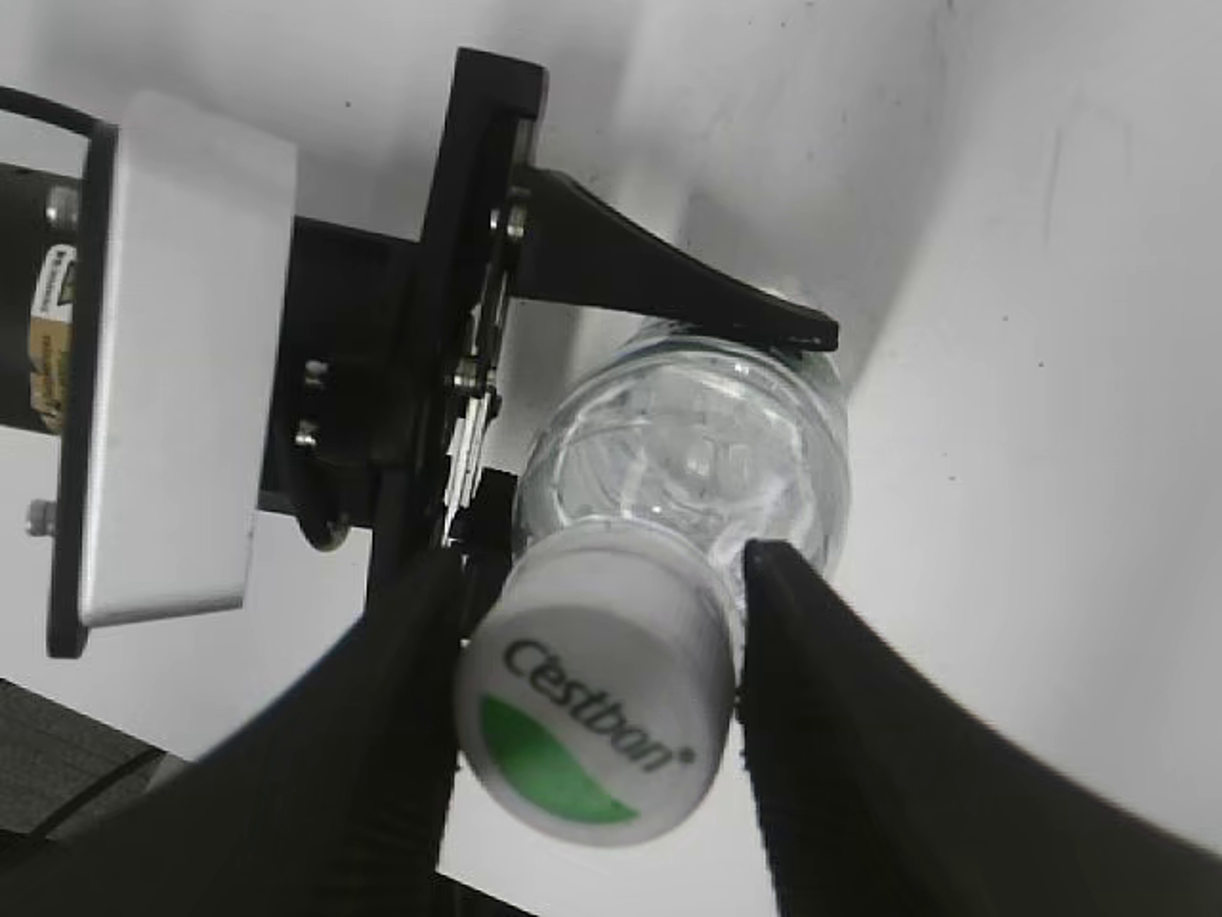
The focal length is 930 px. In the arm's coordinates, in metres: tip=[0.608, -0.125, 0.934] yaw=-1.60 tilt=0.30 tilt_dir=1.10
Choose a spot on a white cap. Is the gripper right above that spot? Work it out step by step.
White cap: pixel (596, 677)
Spot straight below the gripper: (606, 619)
Gap right in the image ≈ 0.004 m
Gap up in the image ≈ 0.004 m
Image right, in the arm's axes = (cos(yaw), sin(yaw)) = (cos(-1.60), sin(-1.60)) = (-0.029, -1.000)
Image up, in the arm's axes = (-sin(yaw), cos(yaw)) = (1.000, -0.029)
Move = gap right × image right + gap up × image up = 0.004 × (-0.029, -1.000) + 0.004 × (1.000, -0.029) = (0.004, -0.004) m
Goal = tip + move = (0.608, -0.125) + (0.004, -0.004) = (0.612, -0.129) m
Distance to move = √(0.004² + (-0.004)²) = 0.006 m
Lined up (within 0.02 m)? 0.006 < 0.02, so yes
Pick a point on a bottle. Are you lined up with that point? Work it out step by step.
Bottle: pixel (697, 447)
Spot straight below the gripper: (606, 619)
Gap right in the image ≈ 0.005 m
Gap up in the image ≈ 0.010 m
Image right, in the arm's axes = (cos(yaw), sin(yaw)) = (cos(-1.60), sin(-1.60)) = (-0.029, -1.000)
Image up, in the arm's axes = (-sin(yaw), cos(yaw)) = (1.000, -0.029)
Move = gap right × image right + gap up × image up = 0.005 × (-0.029, -1.000) + 0.010 × (1.000, -0.029) = (0.010, -0.005) m
Goal = tip + move = (0.608, -0.125) + (0.010, -0.005) = (0.618, -0.130) m
Distance to move = √(0.010² + (-0.005)²) = 0.011 m
Lined up (within 0.02 m)? 0.011 < 0.02, so yes
